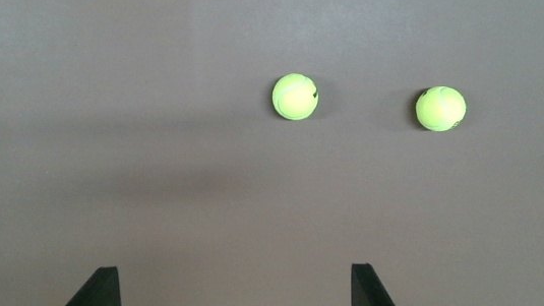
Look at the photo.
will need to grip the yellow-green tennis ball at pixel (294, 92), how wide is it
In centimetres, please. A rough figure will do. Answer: roughly 6 centimetres
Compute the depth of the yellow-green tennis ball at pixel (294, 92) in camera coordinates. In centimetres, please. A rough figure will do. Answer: roughly 55 centimetres
